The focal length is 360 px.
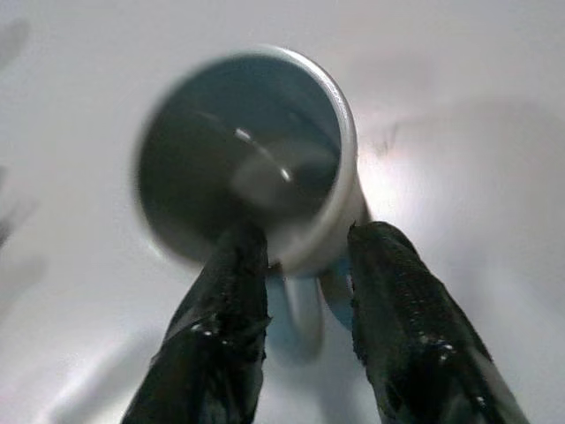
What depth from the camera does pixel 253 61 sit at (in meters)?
0.13

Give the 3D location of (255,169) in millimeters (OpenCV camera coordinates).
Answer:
(-12, -19, 177)

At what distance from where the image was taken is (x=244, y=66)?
0.13 meters

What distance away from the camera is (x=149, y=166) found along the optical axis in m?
0.14

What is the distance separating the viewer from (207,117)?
14.5cm

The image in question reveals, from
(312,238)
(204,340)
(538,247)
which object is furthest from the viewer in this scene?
(538,247)

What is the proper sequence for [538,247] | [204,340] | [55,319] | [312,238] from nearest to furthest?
[204,340] < [312,238] < [538,247] < [55,319]

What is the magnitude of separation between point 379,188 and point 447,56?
8.2 cm

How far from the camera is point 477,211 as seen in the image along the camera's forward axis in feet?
0.54

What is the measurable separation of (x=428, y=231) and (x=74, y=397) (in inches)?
8.08

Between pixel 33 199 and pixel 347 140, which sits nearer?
pixel 347 140

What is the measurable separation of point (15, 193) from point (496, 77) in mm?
324

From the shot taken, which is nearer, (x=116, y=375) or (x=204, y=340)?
(x=204, y=340)

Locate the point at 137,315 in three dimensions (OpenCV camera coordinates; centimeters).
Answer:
(-7.9, 6.0, 19.8)

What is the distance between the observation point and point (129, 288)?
0.20 meters

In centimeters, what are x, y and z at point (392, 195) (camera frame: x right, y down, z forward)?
(5.6, -0.6, 18.0)

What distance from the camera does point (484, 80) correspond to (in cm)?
18.2

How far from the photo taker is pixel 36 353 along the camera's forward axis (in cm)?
21.0

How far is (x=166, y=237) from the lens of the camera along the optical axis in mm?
123

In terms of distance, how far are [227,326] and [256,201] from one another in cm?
12.0

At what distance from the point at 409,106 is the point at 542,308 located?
0.366 feet

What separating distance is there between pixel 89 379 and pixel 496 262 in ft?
0.70

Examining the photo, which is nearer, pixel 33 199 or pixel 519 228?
pixel 519 228
